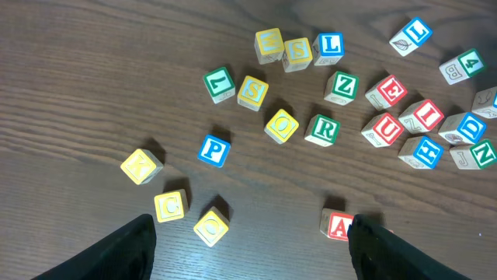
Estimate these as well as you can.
Which way should the camera pan to bring the yellow block seen at (172, 202) to the centre of the view, left or right?
left
If the yellow block seen at (172, 202) is dragged toward the pale block seen at (422, 116), which side of the yellow block seen at (172, 202) leads, left or right?
right
With y measured upward from the image's bottom edge, is the y of the pale block seen at (422, 116) less than the y of the yellow block seen at (172, 202)?
no
Which sideways direction, right or left, would bring the gripper nearer to the pale block seen at (422, 116) as the camera sees it?
right
